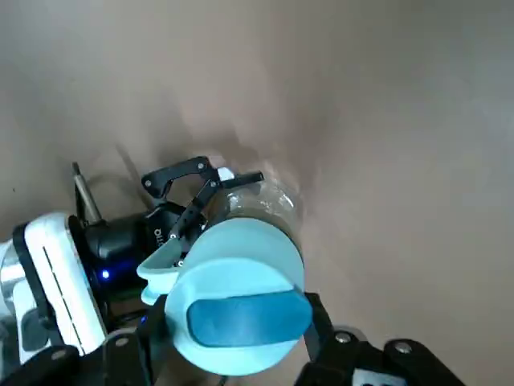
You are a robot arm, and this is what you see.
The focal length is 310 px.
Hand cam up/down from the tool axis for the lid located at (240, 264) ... up
